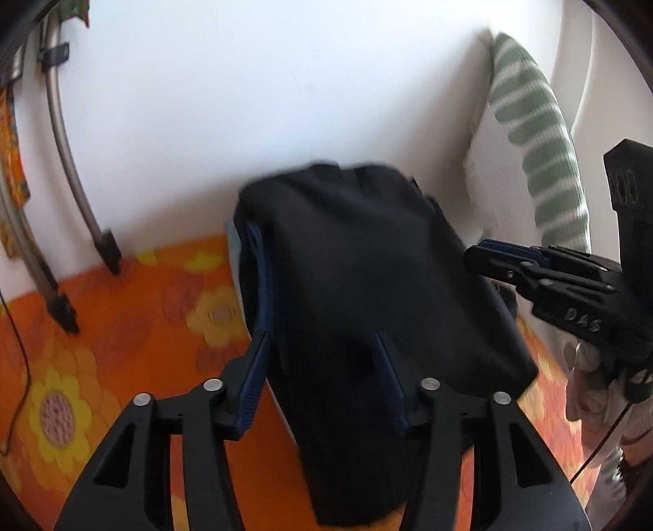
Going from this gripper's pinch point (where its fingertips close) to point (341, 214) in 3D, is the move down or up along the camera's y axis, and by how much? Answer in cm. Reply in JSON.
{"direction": "up", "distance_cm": 7.8}

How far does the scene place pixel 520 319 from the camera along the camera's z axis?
293 mm

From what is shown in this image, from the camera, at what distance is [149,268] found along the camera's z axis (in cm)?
23.4

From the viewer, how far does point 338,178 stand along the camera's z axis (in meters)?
0.223

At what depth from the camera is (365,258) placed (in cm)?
16.5

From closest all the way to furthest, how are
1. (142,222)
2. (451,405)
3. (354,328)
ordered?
(451,405)
(354,328)
(142,222)

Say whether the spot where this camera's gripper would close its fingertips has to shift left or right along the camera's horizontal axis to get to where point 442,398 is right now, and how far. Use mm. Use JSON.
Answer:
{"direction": "right", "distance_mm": 39}

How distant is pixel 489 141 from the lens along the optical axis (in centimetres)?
29.6

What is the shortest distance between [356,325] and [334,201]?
4.14 inches

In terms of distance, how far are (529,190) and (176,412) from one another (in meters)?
0.467

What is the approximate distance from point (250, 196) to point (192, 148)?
0.325 feet

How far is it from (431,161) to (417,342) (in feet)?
1.241

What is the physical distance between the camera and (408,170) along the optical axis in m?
0.385

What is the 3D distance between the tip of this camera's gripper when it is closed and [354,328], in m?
0.019

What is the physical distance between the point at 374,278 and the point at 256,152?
0.194 metres

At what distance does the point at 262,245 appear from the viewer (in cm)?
16.4

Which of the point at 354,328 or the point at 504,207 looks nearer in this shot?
the point at 354,328

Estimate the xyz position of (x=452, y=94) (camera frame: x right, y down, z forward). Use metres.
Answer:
(0.218, -0.292, 0.296)

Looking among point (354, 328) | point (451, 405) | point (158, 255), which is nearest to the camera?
point (451, 405)

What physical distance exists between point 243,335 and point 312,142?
0.227 m

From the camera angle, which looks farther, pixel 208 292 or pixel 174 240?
pixel 174 240

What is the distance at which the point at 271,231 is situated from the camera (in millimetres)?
164

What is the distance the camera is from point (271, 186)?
0.642 ft

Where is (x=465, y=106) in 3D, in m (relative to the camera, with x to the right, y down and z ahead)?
(0.262, -0.298, 0.325)

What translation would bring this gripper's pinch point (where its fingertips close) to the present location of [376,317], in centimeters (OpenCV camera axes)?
(3.2, -0.8, 1.1)

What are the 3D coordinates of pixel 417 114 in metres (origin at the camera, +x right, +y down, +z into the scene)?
(0.145, -0.235, 0.305)
